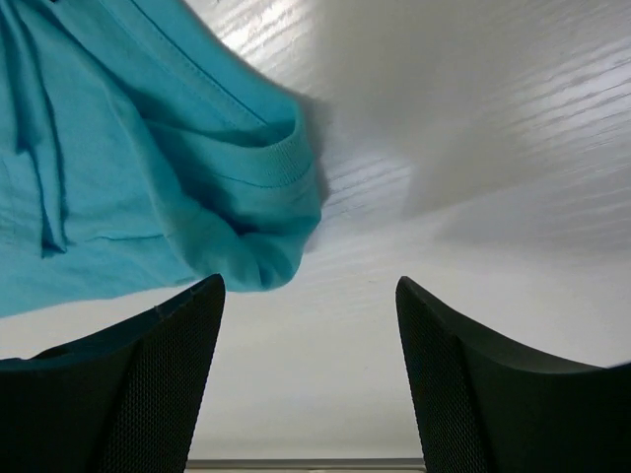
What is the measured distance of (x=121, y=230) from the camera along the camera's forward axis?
0.19 meters

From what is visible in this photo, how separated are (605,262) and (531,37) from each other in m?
0.10

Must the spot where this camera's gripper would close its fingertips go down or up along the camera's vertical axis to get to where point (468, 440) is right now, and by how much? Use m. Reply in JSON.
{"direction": "down", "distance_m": 0.021}

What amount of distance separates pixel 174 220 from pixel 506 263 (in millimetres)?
139

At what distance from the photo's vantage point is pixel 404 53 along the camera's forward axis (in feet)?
0.40

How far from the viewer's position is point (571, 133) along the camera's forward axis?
0.419 ft

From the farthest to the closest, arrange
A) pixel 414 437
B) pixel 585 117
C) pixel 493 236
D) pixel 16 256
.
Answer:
pixel 414 437 → pixel 16 256 → pixel 493 236 → pixel 585 117

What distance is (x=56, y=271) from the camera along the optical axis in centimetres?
22.5

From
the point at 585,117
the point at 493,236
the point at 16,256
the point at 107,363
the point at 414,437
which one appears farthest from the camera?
the point at 414,437

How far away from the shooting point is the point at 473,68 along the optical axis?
0.12 metres

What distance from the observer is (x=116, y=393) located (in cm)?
7.3

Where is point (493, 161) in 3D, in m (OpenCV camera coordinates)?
(0.061, -0.026, 0.139)

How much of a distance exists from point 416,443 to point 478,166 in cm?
23.6

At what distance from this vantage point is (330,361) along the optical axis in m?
0.24

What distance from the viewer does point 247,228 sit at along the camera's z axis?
0.542 feet

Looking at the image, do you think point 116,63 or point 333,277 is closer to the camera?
point 116,63

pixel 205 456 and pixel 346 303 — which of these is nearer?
pixel 346 303

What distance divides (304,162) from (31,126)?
11.6 centimetres

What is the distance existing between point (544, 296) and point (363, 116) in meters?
0.12

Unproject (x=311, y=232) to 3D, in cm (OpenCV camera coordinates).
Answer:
(-0.6, -0.1, 16.6)

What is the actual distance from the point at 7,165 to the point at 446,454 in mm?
204

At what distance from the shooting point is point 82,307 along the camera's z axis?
0.26 meters

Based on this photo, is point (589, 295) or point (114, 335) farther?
point (589, 295)

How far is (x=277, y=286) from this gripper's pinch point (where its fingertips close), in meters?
0.03

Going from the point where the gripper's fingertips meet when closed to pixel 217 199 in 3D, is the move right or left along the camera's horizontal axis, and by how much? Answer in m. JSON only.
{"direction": "left", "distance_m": 0.038}

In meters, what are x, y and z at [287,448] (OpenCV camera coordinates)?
(-0.033, 0.193, 0.344)

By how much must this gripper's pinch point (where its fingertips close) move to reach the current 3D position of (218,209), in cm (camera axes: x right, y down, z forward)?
(-3.9, -2.9, 1.3)
